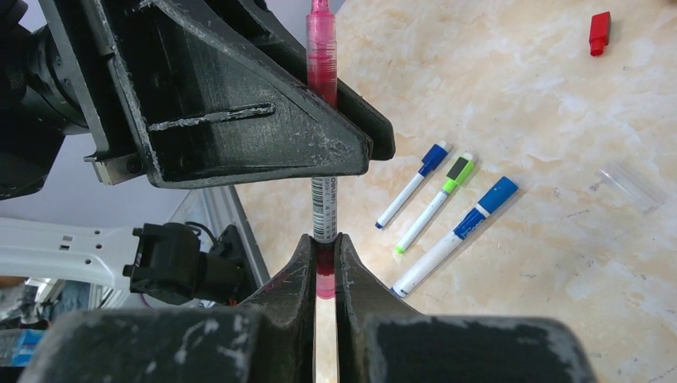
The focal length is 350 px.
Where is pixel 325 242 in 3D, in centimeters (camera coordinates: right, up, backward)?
(-0.5, -1.8, -12.8)

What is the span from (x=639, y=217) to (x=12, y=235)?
544 millimetres

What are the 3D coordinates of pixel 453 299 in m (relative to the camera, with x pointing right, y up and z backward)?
(0.097, -0.090, -0.291)

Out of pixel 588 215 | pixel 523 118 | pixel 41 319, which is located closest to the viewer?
pixel 588 215

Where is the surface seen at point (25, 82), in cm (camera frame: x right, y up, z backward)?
(-15.2, 5.4, -16.6)

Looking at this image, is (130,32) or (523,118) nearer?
(130,32)

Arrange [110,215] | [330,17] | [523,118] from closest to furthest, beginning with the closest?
[330,17]
[523,118]
[110,215]

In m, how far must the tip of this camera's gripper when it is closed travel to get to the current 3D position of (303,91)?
0.067

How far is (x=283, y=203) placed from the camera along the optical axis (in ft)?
1.653

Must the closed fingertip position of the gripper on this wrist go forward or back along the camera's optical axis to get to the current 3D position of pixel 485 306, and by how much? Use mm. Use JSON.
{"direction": "forward", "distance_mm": 123}

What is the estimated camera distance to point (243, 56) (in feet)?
0.349

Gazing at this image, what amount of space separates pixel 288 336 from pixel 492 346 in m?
0.025

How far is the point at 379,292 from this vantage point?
86 mm

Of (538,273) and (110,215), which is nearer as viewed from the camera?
(538,273)

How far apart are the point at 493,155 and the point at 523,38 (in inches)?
4.92

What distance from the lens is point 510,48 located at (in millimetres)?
340

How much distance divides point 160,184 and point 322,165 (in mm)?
66

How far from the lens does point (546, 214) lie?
0.873ft

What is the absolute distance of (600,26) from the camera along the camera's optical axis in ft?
0.905

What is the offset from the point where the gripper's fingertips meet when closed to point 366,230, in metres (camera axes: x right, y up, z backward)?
(0.035, -0.020, -0.232)

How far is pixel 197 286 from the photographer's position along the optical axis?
1.430 ft

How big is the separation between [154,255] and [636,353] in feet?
1.443

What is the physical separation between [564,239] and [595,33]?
0.172 metres

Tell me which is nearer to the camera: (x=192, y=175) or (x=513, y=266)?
(x=192, y=175)

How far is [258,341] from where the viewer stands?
0.033 m

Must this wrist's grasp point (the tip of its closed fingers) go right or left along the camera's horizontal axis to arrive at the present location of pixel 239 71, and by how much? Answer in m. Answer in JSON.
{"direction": "left", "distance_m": 0.029}

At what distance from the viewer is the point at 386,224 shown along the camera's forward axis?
36.6 cm
